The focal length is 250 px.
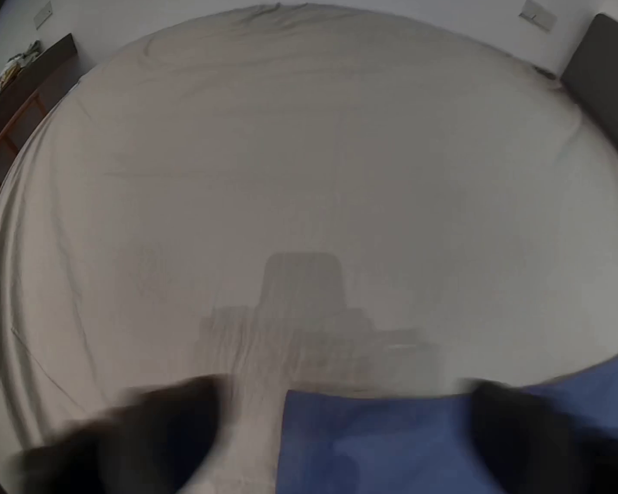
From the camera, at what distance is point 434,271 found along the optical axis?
0.512 ft

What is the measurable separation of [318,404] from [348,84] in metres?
0.343

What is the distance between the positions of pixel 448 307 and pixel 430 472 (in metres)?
0.109

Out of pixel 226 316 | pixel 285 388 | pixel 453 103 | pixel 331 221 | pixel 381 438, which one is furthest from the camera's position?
pixel 453 103

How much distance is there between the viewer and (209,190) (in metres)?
0.196

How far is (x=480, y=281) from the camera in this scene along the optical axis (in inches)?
5.93

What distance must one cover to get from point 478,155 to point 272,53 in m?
0.364

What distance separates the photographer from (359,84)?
277 millimetres

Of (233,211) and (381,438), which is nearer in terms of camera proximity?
(381,438)

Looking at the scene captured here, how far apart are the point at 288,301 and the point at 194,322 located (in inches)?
2.55

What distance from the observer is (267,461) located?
10.6 centimetres

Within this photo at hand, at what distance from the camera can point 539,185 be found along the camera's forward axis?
0.655 feet

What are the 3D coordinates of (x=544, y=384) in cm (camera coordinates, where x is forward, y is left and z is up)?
(10.6, -17.7, -10.5)

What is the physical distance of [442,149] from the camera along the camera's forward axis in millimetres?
217

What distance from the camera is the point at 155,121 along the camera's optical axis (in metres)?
0.260

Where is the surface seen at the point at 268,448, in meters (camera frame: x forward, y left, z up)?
(0.110, 0.029, -0.115)

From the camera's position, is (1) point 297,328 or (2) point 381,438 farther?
(1) point 297,328

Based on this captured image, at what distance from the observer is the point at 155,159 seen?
22.2cm

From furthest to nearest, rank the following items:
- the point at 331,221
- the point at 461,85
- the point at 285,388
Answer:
the point at 461,85
the point at 331,221
the point at 285,388

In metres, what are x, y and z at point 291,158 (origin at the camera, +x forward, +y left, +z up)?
(0.209, 0.017, 0.078)

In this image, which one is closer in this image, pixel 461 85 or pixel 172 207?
pixel 172 207

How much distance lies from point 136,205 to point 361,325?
0.220 m

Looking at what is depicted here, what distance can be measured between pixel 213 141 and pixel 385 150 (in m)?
0.168
